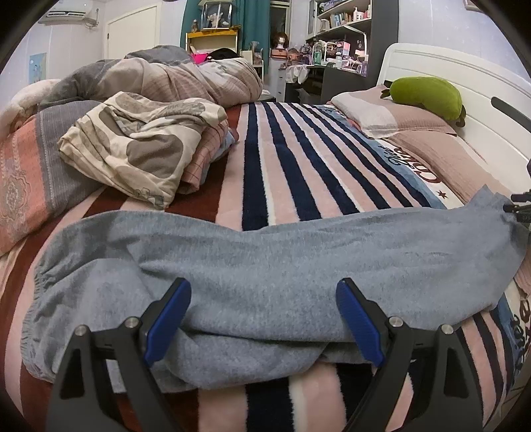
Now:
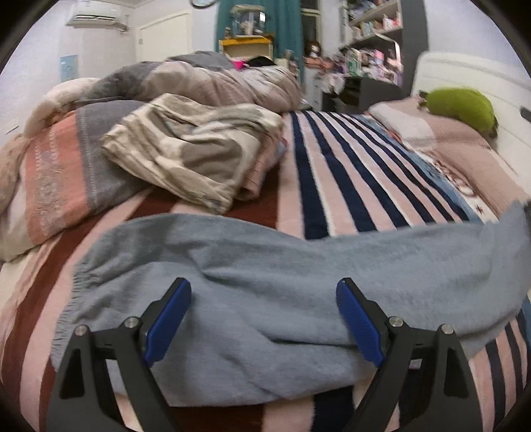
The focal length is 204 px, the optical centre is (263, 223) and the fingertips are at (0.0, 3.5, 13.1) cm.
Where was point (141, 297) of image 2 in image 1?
[86, 292]
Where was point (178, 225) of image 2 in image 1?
[117, 222]
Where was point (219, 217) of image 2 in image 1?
[154, 212]
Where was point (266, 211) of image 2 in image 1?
[208, 204]
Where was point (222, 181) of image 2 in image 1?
[164, 176]
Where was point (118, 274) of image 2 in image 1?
[69, 273]
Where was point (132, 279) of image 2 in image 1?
[79, 276]
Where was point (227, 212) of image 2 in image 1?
[168, 207]
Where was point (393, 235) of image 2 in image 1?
[337, 222]
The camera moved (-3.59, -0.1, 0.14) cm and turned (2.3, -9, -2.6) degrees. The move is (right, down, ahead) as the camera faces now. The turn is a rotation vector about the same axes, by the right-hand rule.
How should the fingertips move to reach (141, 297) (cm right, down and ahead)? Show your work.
Same point in image 1: (86, 292)
Lens distortion: too large to triangulate
Depth by eye ≈ 13.6 cm
Right of the camera ≈ -10.0 cm
Down from the camera ≈ 5.9 cm
From the fingertips = (right, down, depth) − fingertips = (-10.0, 5.9, 13.6) − (0.0, 3.5, 13.1) = (-10.0, 2.4, 0.5) cm
Would closing now pinch that exact spot? no
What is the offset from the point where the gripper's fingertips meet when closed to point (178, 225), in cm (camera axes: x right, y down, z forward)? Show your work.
Same point in image 1: (117, 222)
Lens distortion: too large to triangulate
Depth by eye ≈ 18.0 cm
Right of the camera ≈ -8.0 cm
Down from the camera ≈ 0.1 cm
From the fingertips = (right, down, depth) − fingertips = (-8.0, 0.1, 18.0) − (0.0, 3.5, 13.1) = (-8.0, -3.4, 4.9) cm
Would closing now pinch that exact spot? no
